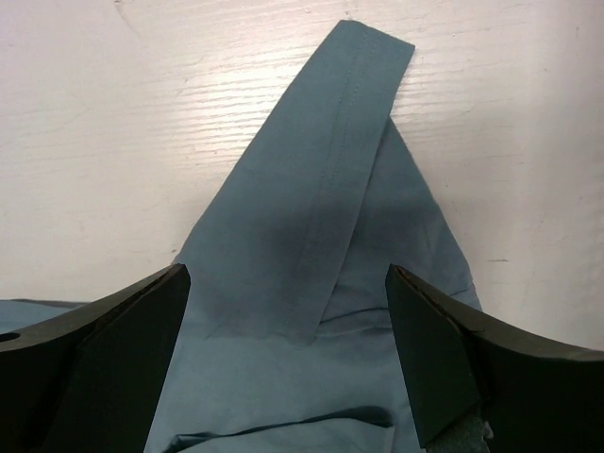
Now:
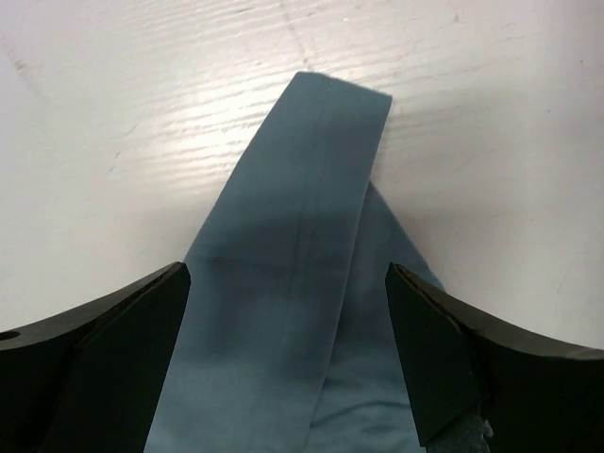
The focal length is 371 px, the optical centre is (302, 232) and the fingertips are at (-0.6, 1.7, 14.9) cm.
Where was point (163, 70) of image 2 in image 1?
[231, 12]
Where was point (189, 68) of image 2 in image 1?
[252, 13]
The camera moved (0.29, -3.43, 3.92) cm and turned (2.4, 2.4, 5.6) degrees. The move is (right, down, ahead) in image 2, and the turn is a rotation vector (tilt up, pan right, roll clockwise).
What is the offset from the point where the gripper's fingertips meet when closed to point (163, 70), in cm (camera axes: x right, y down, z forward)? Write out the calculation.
In image 1: (231, 12)
Lens distortion: small
Corrected for the turn = (231, 12) rotated by (-2.4, -2.4, -5.6) degrees = (196, 39)
Shift in x = 196 − 163 = 33 px
Pixels from centre = 196 − 302 = -106 px
Depth = (focal length × move right − pixels from centre × move ahead) / shift = (371 × 0.29 − (-106) × 3.92) / 33 = (107.59 − (-415.52)) / 33 = 523.11 / 33 = 15.9 cm
Right of the camera = (x − centre x) × depth / focal length = (163 − 302) × 15.9 / 371 = -6.0 cm
Down from the camera = (y − centre y) × depth / focal length = (70 − 232) × 15.9 / 371 = -6.9 cm
From the fingertips = (right, down, depth) − fingertips = (-6.0, -6.9, 15.9) − (-0.6, 1.7, 14.9) = (-5.4, -8.6, 1.0) cm
Is that point where the fingertips would close? no
